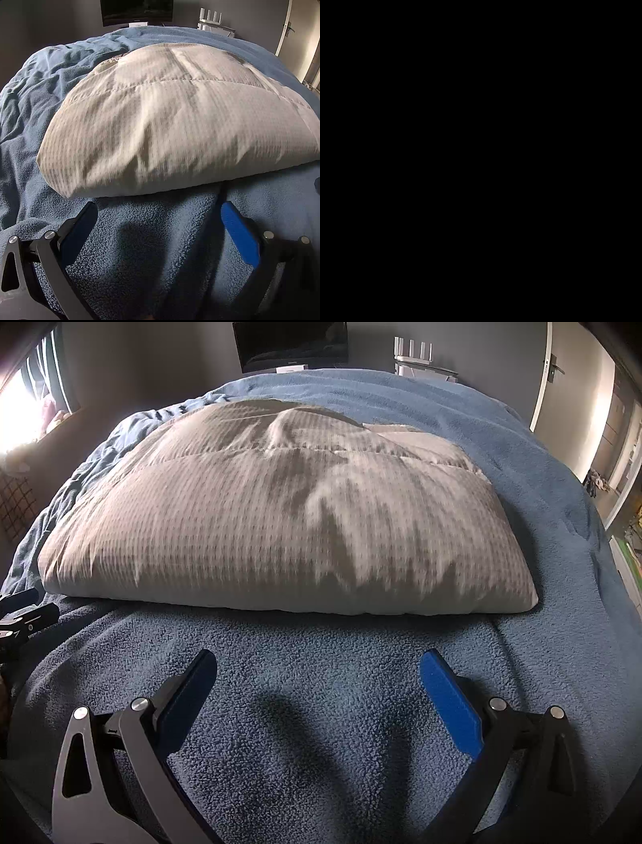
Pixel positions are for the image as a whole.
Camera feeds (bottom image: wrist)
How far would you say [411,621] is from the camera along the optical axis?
0.149m

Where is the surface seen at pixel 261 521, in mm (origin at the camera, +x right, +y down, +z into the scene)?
(-32, -33, 127)

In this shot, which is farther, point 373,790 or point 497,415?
point 497,415

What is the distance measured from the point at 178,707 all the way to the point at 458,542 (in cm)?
15.9

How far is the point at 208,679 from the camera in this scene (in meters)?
0.097

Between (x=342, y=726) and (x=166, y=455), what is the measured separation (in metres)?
0.242

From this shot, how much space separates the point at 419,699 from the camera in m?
0.116

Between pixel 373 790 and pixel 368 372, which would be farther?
pixel 368 372

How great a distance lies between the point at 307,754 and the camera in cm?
10.0

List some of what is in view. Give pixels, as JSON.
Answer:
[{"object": "bright window", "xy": [19, 403]}]

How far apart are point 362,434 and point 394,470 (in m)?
0.063

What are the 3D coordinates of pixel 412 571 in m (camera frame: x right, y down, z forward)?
(0.049, -0.006, 0.127)

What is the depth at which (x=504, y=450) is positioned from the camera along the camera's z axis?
0.988 feet

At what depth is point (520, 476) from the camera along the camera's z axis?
0.270m

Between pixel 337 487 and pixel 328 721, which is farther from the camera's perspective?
pixel 337 487

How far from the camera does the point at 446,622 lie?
14.7 centimetres

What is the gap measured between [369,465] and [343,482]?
1.10 inches

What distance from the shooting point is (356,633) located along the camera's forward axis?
14.5 cm
